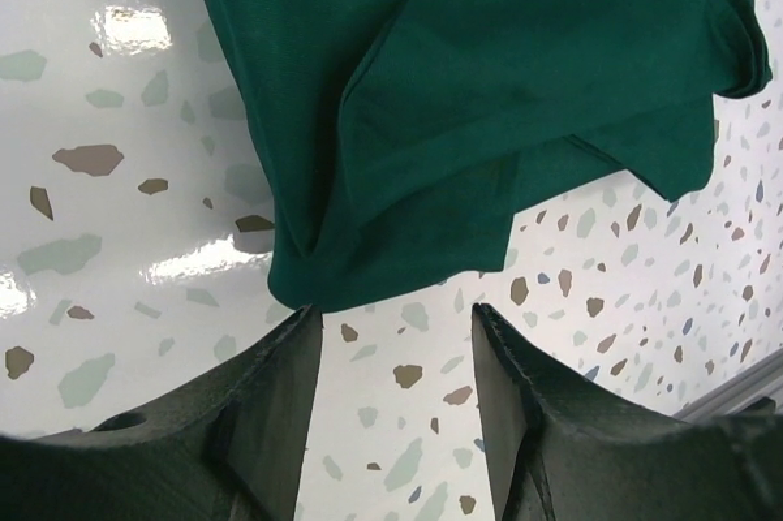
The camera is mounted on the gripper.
Query: Compared with the jaws, is the green fabric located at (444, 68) on the left or the right?
Result: Right.
Query: Give me the range from the camera to the green fabric.
Result: 182mm.
